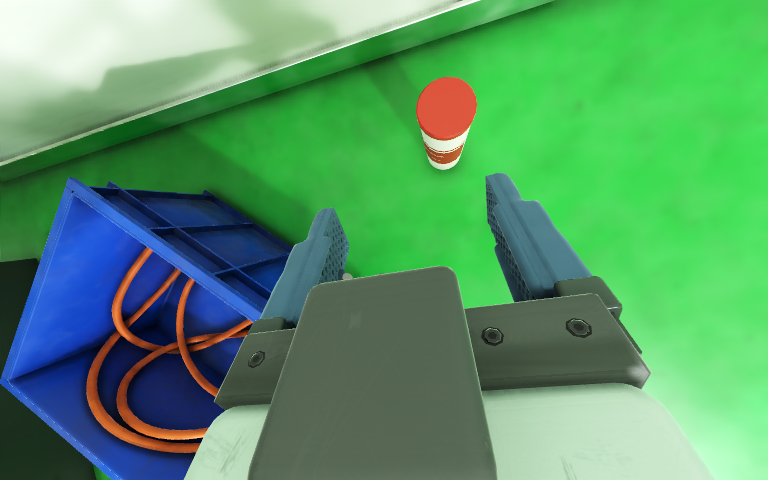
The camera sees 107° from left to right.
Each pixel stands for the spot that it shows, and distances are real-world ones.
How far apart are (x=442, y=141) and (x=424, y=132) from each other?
21mm

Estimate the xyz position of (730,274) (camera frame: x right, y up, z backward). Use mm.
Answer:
(500, -50, -410)

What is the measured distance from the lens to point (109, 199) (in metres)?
0.377

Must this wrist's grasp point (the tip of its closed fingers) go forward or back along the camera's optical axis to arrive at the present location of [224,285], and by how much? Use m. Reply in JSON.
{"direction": "forward", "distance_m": 0.168}

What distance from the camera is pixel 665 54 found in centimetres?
40.0

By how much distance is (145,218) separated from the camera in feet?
1.253

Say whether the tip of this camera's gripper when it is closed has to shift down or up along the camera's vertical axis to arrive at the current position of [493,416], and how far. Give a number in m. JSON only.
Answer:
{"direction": "down", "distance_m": 0.047}

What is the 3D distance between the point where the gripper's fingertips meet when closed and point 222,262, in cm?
31.4

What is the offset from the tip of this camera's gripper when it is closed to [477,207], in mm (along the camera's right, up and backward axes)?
(140, 39, -313)

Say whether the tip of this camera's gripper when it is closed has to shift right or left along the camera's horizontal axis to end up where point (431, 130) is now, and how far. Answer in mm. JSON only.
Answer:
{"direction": "right", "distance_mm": 30}

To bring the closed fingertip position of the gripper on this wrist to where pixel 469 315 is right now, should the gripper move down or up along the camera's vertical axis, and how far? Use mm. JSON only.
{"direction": "down", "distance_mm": 33}

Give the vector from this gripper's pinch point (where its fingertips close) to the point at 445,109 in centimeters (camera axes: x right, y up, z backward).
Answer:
(4.3, 10.7, -10.8)

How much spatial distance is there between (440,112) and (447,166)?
184mm

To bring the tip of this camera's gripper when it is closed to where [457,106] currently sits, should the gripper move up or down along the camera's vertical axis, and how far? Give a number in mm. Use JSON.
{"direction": "up", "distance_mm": 109}

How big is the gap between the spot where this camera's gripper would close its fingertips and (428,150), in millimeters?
235

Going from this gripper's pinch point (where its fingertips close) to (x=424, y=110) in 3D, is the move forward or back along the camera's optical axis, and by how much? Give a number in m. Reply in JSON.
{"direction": "forward", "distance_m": 0.112}

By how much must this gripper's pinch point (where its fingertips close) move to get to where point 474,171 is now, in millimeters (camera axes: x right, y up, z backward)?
(134, 98, -308)

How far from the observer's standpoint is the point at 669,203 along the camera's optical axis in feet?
1.365

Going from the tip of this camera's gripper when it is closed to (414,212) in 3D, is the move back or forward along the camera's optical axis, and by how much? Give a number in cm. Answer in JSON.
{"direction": "forward", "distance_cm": 33.4}
